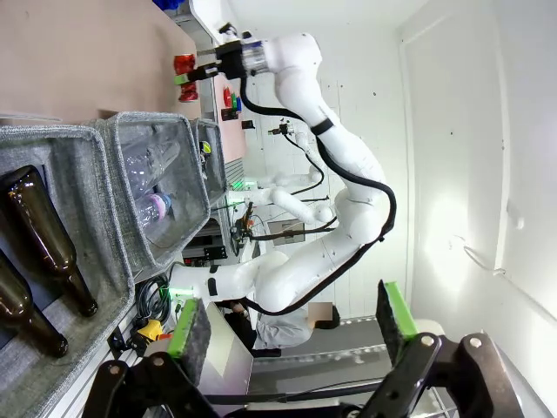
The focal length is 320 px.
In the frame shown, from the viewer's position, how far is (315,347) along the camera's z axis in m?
3.703

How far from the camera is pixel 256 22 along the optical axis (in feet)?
9.805

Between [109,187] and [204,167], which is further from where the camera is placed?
[204,167]

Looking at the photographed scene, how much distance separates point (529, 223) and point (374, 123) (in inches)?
83.74

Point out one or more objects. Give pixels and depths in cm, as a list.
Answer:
- red can (184,62): 70.3 cm

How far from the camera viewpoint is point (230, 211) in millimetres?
1935

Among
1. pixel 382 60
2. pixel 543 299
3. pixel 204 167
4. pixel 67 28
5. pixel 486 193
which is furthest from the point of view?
pixel 382 60

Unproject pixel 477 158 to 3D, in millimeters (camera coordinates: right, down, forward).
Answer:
(1618, -452, 2186)

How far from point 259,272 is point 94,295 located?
0.619 m

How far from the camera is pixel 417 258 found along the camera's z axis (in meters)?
3.531

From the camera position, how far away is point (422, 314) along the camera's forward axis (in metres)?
3.435

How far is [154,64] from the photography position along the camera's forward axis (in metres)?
0.653

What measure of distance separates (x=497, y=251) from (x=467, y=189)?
62.4 cm

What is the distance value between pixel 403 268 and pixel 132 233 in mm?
3893

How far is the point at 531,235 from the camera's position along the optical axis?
1641mm

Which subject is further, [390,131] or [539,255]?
[390,131]

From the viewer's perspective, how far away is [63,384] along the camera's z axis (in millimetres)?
212

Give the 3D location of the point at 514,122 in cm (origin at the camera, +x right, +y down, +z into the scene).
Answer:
(161.2, -62.2, 165.7)
